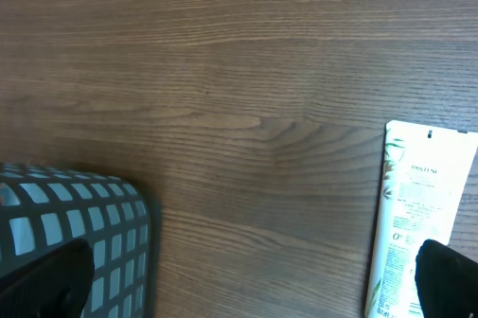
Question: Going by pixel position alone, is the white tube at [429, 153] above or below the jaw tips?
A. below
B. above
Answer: B.

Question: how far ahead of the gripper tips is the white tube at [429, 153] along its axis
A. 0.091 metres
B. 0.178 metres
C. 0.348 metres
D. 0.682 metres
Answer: B.

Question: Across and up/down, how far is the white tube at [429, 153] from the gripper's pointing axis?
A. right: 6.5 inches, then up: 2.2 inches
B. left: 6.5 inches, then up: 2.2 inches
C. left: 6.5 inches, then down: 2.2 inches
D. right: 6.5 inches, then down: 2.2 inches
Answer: D.

